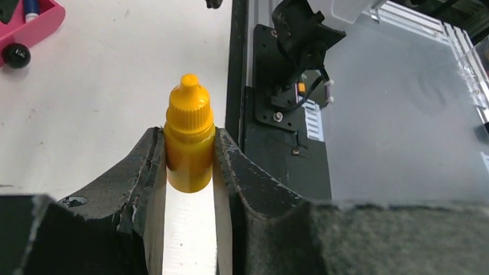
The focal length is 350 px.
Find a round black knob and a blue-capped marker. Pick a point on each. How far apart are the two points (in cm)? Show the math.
Round black knob: at (17, 52), depth ≈ 39.3 cm
Blue-capped marker: at (31, 4), depth ≈ 44.0 cm
Offset in the image plane ≈ 6.7 cm
Depth offset = 44.0 − 39.3 = 4.7 cm
Straight-line distance = √(offset in the image plane² + depth offset²) = √(6.7² + 4.7²) = 8.2 cm
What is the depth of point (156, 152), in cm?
11.2
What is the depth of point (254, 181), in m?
0.088
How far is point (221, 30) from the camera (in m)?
0.575
